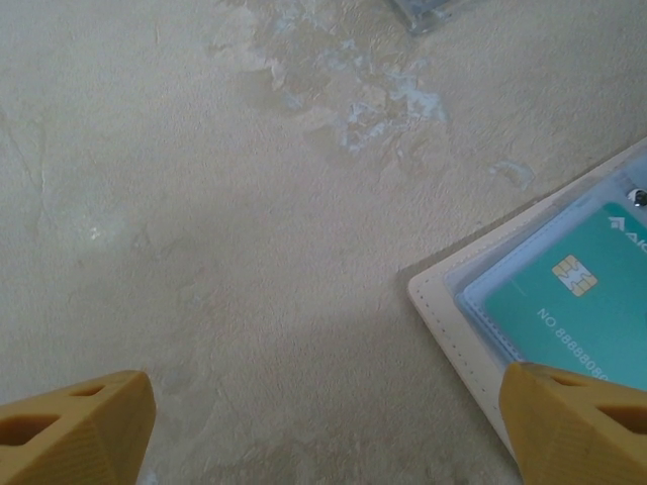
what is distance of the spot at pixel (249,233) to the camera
Approximately 15.2 centimetres.
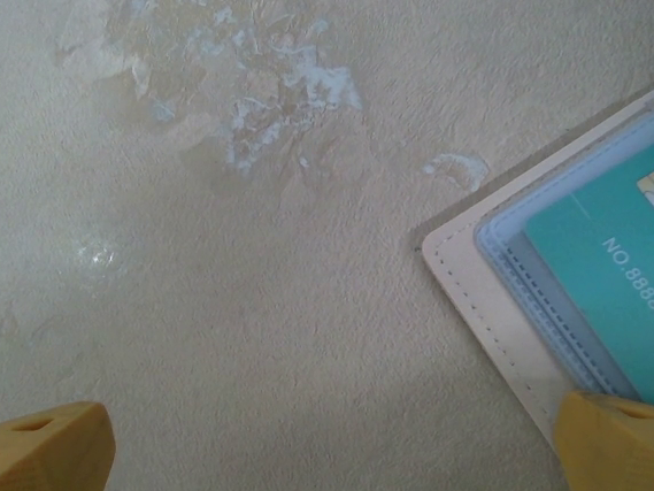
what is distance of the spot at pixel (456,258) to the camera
Approximately 10.8 centimetres.
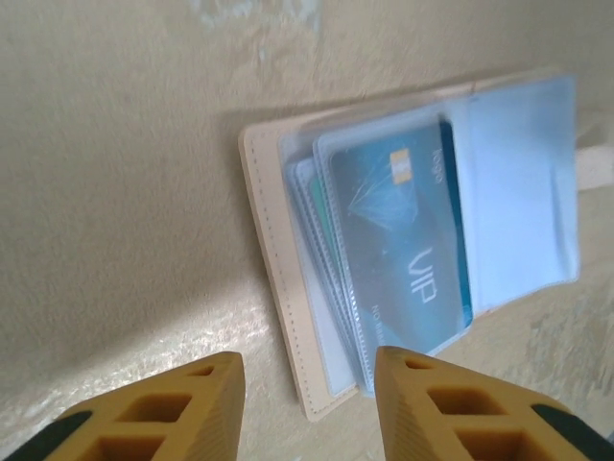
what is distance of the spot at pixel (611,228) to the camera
Approximately 23.1 centimetres.
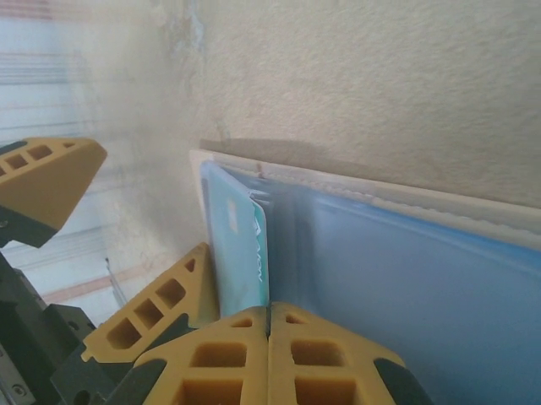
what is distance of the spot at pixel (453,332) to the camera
Approximately 6.8 centimetres.
